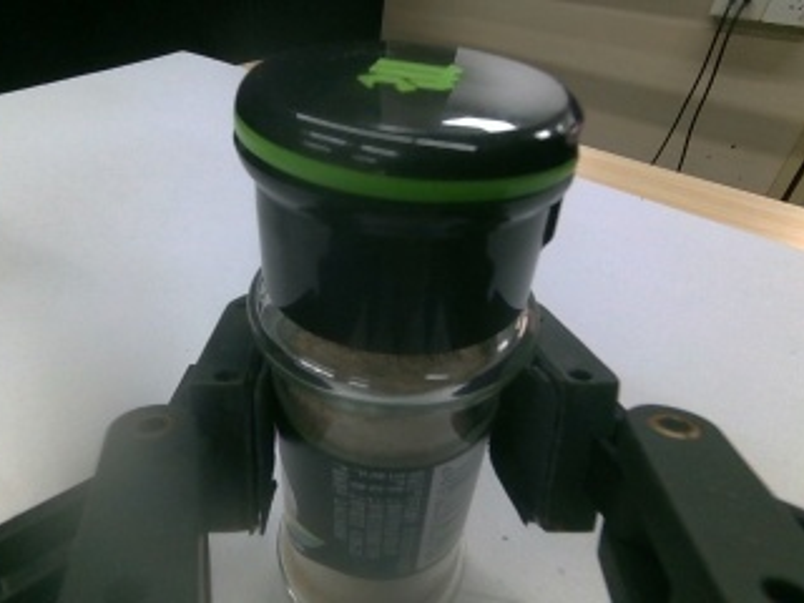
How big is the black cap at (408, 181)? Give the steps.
True span ~ 3.5 cm
Edges: (408, 46), (408, 353)
Span in the image = 353 - 46 = 307 px
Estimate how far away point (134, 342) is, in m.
0.186
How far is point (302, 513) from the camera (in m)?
0.082
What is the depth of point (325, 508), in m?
0.077
